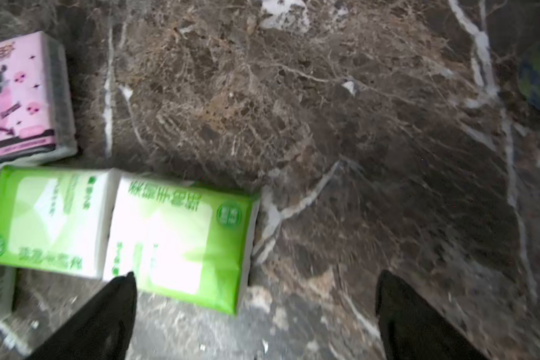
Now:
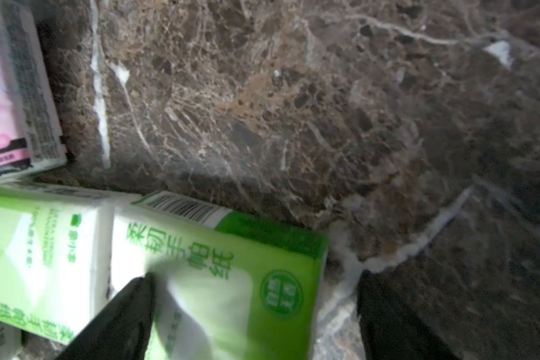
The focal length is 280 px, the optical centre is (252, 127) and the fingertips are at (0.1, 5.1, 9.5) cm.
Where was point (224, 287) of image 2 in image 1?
[194, 216]
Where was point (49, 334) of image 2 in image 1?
[60, 265]
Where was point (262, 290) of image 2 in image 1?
[217, 214]
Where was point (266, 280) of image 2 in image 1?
[220, 208]
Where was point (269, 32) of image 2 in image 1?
[227, 70]
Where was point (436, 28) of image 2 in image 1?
[318, 73]
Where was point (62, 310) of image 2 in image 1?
[75, 244]
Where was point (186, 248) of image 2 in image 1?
[171, 194]
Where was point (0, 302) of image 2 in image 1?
[21, 246]
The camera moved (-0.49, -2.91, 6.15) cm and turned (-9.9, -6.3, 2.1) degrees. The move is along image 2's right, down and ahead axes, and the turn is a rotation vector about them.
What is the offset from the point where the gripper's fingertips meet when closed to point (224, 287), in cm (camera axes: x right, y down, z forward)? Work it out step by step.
In image 1: (194, 216)
Lens distortion: small
Corrected for the turn = (194, 216) rotated by (9.9, 6.3, -2.1) degrees = (229, 165)
Parallax in y = 165 − 287 = -122 px
Pixels from centre = 165 − 127 = 38 px
Depth = (focal length × move down − pixels from centre × move ahead) / parallax = (280 × (-2.91) − 38 × 6.15) / (-122) = (-814.8 − 233.7) / (-122) = -1048.5 / (-122) = 8.6 cm
Right of the camera ≈ -0.8 cm
Down from the camera ≈ 4.6 cm
Offset = (right, down, depth) − fingertips = (-0.8, 4.6, 8.6) − (0.1, 5.1, 9.5) = (-0.9, -0.5, -0.9) cm
Between the fingers? yes
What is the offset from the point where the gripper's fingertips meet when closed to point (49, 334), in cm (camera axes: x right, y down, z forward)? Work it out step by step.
In image 1: (60, 265)
Lens distortion: small
Corrected for the turn = (60, 265) rotated by (9.9, 6.3, -2.1) degrees = (116, 208)
Parallax in y = 208 − 334 = -126 px
Pixels from centre = 208 − 127 = 81 px
Depth = (focal length × move down − pixels from centre × move ahead) / parallax = (280 × (-2.91) − 81 × 6.15) / (-126) = (-814.8 − 498.15) / (-126) = -1312.95 / (-126) = 10.4 cm
Right of the camera ≈ -7.6 cm
Down from the camera ≈ 7.2 cm
Offset = (right, down, depth) − fingertips = (-7.6, 7.2, 10.4) − (0.1, 5.1, 9.5) = (-7.7, 2.1, 0.9) cm
Between the fingers? no
